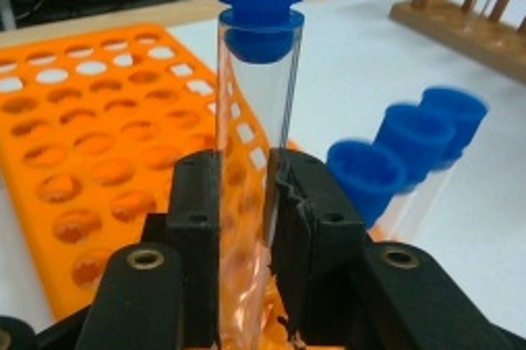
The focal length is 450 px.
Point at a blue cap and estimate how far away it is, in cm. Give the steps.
Pixel: (365, 168)
Endpoints: (348, 141), (388, 199)
Span in the image = √((388 − 348)² + (199 − 141)²) = 70 px
Real span ≈ 1.5 cm
Distance from the camera = focal length × real span ÷ span in the image = 450 × 1.5 ÷ 70 = 9.6 cm
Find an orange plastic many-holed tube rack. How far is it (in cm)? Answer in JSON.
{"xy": [98, 100], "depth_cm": 23.0}
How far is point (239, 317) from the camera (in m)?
0.093
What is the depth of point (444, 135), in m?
0.103
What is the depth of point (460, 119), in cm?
11.1
